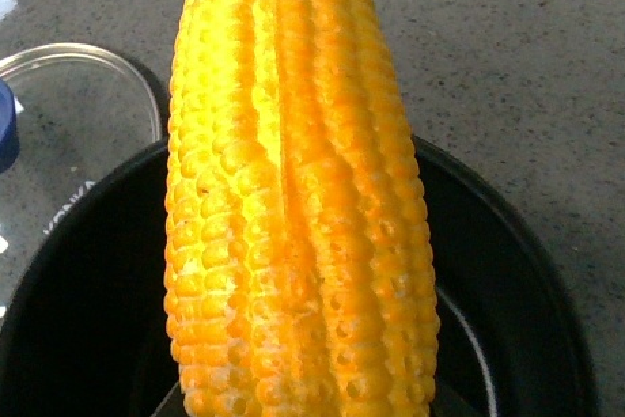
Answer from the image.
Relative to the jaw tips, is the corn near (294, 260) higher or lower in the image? higher
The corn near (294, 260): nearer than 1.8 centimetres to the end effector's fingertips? nope
